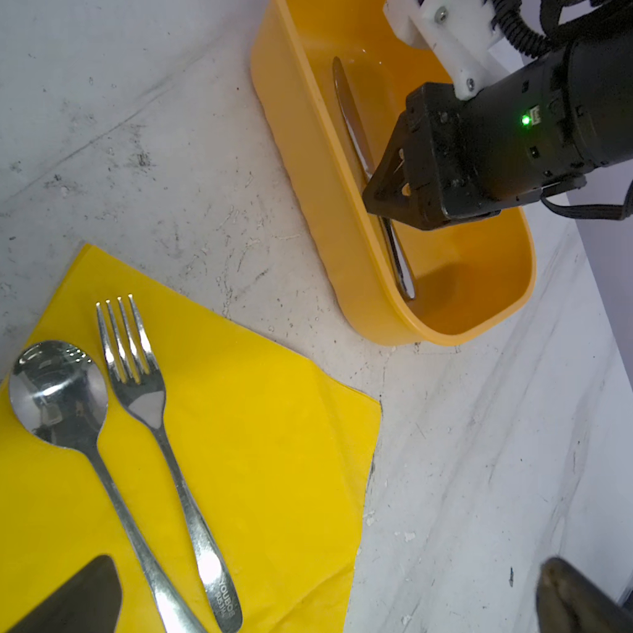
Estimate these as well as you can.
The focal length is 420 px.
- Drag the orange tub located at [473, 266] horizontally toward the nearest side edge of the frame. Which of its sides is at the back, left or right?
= left
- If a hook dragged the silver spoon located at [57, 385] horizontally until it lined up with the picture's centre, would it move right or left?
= right
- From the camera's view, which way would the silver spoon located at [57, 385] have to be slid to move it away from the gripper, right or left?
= left
